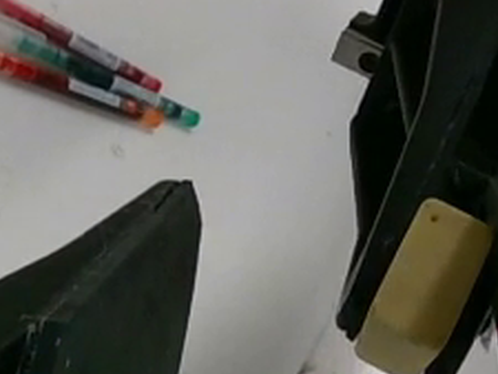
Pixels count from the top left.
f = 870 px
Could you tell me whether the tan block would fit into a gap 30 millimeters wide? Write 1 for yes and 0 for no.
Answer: 1
